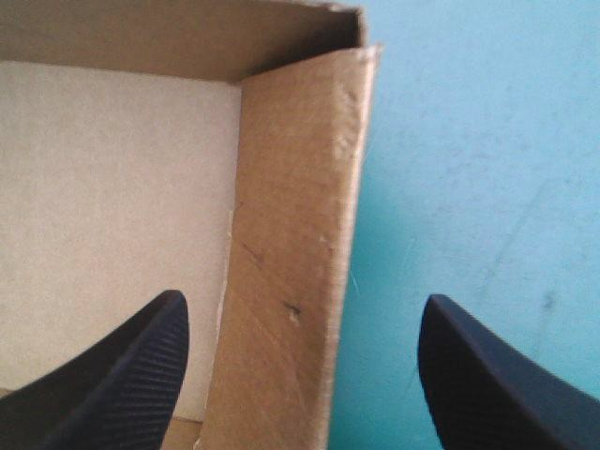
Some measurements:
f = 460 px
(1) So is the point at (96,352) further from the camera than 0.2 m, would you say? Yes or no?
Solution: No.
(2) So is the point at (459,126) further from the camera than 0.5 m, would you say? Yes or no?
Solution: No.
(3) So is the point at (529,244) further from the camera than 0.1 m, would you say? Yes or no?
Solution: Yes.
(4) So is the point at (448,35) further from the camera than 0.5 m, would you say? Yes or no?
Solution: No.
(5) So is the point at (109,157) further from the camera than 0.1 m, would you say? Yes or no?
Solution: Yes.
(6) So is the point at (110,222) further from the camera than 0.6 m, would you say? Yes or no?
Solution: No.
